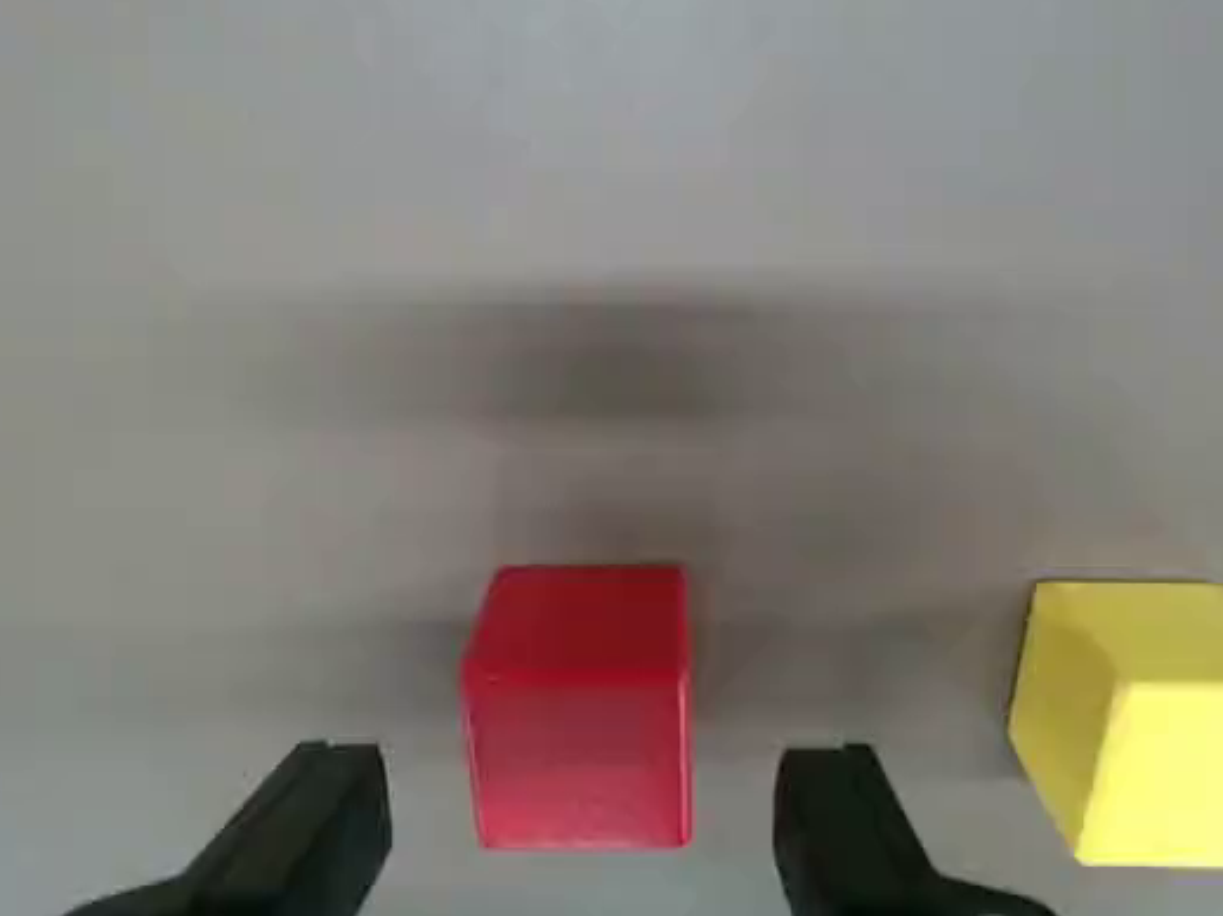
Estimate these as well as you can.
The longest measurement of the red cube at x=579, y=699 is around 66 mm.
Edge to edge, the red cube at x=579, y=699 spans 46 mm.
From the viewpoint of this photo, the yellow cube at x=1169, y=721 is 191 mm away.
